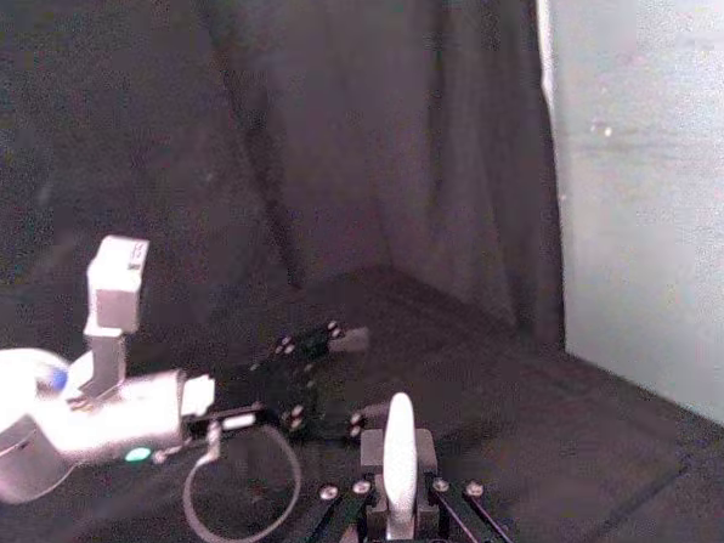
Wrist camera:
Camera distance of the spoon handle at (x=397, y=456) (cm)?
13.8

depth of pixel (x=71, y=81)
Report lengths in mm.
639

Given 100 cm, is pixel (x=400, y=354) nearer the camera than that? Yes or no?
Yes.

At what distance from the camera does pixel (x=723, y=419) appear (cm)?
72.8

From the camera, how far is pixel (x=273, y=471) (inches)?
17.9

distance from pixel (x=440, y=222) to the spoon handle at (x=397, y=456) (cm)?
77.4

